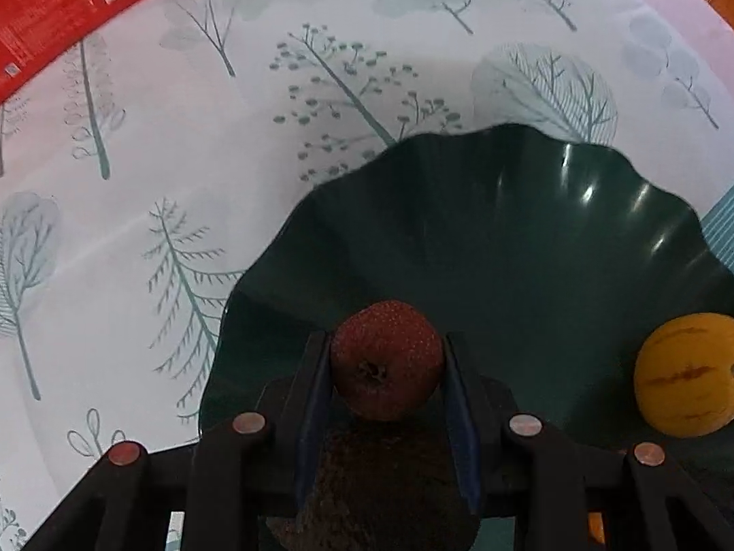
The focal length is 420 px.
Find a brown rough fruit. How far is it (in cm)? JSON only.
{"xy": [384, 515], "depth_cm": 9.3}
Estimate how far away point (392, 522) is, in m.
0.093
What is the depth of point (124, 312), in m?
0.166
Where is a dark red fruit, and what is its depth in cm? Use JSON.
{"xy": [384, 351], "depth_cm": 10.3}
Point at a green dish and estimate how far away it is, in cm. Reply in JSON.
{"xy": [531, 244], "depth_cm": 16.9}
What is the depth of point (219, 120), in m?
0.201
